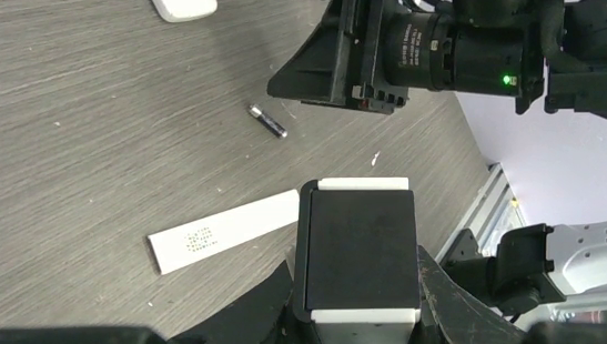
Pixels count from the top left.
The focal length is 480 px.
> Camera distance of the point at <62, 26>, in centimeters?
35.0 cm.
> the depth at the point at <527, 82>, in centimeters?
31.3 cm.
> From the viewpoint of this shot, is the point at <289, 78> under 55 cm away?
Yes.
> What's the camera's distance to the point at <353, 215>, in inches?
3.6 in.
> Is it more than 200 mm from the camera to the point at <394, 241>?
No.
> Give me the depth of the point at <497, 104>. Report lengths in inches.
29.7 in.
